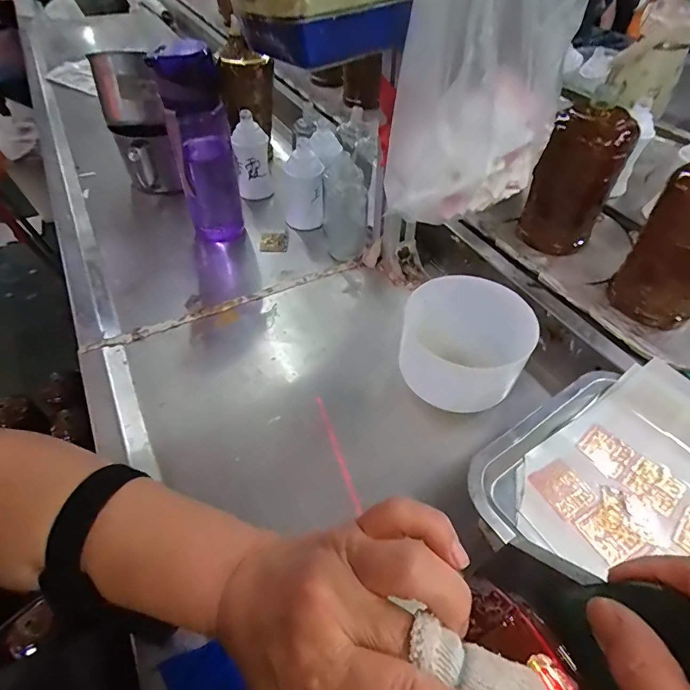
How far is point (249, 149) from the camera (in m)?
0.615
